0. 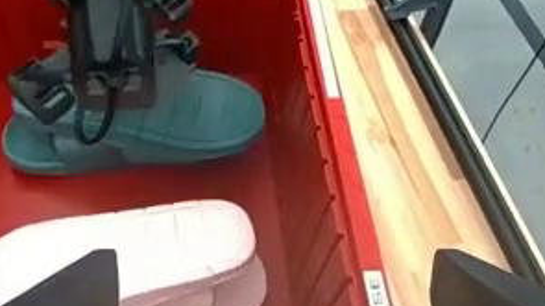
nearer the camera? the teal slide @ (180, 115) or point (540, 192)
teal slide @ (180, 115)

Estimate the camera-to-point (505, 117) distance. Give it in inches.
75.1

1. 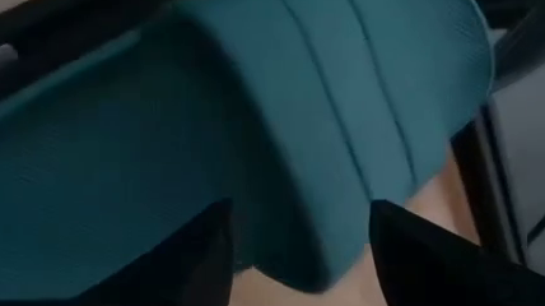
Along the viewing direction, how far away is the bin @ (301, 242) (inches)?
4.8

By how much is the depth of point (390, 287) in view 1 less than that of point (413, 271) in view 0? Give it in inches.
20.8

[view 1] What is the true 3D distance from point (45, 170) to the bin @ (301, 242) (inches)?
3.1

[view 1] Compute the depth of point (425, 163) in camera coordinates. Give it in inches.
6.0

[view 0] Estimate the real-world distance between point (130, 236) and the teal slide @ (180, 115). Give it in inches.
6.4

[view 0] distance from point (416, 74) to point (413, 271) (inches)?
11.0

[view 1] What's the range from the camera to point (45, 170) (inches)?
4.7

